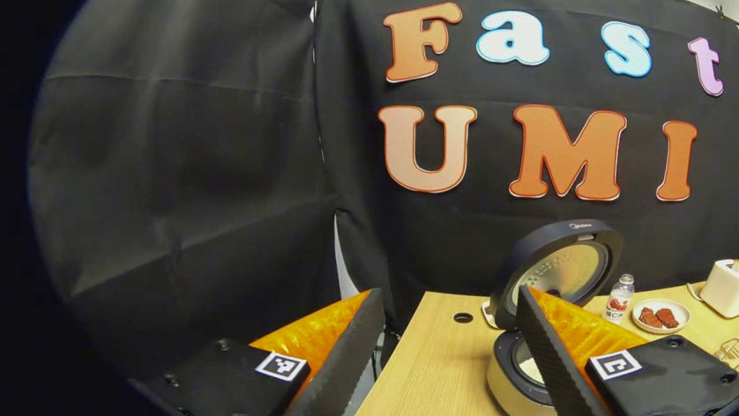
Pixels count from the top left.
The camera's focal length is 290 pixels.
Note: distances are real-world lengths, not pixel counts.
A straight line from point (518,102) to point (223,268) would be 96.4 cm long.
From the look of it, point (578,193) is 67.6 cm from the camera.
The Euclidean distance from point (415,375) to point (606,53) measures 117.4 cm.
The distance between the lens and point (518,102) is 68.8 cm.
Point (415,375) lies at roughly 54.4 cm from the camera.
Point (294,48) and point (578,193) are 109.8 cm apart.
